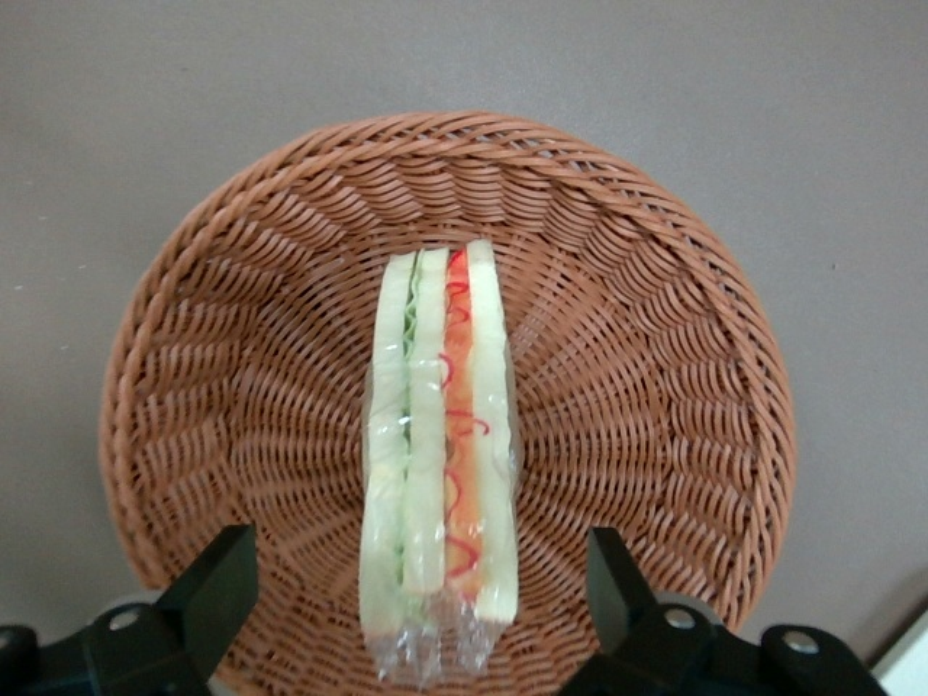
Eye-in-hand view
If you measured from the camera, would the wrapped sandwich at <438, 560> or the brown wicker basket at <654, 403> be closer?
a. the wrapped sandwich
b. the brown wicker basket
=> a
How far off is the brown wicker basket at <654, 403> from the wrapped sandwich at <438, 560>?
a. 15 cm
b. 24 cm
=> a
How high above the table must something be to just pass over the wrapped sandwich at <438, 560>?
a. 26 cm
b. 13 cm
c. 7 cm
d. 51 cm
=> b
